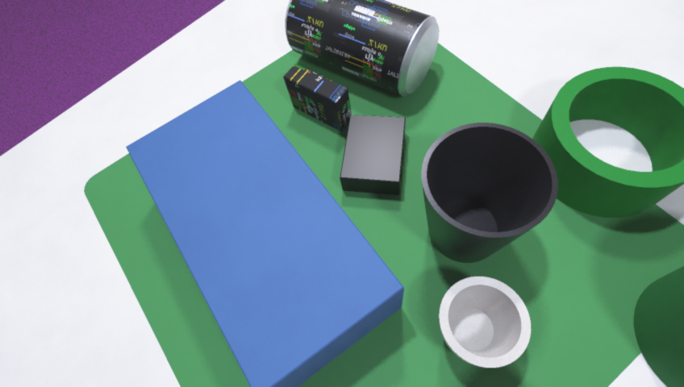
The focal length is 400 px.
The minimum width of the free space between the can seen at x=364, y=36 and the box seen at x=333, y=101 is 25 millimeters.
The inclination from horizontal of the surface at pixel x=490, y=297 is 80 deg.
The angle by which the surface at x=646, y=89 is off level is 90 deg.
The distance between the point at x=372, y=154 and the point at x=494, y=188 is 92 millimeters.
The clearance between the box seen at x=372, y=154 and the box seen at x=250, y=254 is 19 millimeters.
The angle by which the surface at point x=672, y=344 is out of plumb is 2 deg.
